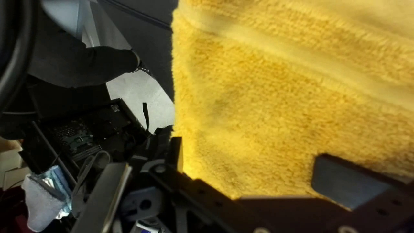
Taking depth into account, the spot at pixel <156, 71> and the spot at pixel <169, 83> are 23 mm apart.
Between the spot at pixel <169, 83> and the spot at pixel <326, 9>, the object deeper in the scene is the spot at pixel <169, 83>.
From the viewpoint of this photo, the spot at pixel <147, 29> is 268 mm away.
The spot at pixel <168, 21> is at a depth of 248 mm.
